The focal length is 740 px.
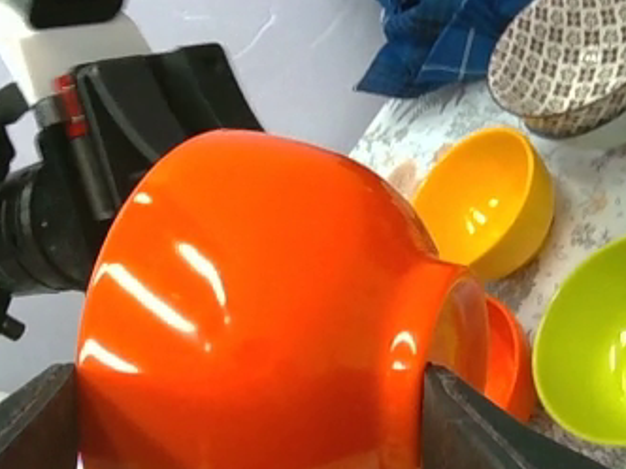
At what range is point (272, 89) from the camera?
0.781 m

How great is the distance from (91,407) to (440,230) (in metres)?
0.431

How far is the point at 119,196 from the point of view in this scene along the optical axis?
23.4 cm

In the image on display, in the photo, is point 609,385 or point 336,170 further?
point 609,385

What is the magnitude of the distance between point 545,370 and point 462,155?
0.193 m

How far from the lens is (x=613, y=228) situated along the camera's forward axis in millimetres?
469

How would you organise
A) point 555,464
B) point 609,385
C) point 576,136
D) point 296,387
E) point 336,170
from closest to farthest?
point 555,464 → point 296,387 → point 336,170 → point 609,385 → point 576,136

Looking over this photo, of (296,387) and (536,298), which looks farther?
(536,298)

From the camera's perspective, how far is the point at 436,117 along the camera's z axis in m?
0.695

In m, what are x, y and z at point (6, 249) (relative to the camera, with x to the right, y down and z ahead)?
(-0.123, 0.006, 0.290)

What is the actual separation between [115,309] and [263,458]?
0.038 meters

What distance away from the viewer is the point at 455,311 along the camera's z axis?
15.0 centimetres

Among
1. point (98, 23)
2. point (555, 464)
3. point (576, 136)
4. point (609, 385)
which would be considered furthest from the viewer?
point (576, 136)

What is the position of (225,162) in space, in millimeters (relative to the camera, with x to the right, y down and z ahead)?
(-18, -14, 148)

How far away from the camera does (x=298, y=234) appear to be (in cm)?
13.9

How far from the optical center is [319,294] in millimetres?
134

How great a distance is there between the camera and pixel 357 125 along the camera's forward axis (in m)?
0.822

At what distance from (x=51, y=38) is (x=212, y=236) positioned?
152mm

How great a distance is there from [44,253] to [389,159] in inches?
19.44

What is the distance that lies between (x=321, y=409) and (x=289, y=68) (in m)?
0.678

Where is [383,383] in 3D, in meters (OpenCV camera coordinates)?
(0.013, 0.028, 0.136)

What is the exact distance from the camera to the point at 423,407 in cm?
13.9

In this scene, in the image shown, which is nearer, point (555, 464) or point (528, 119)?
point (555, 464)
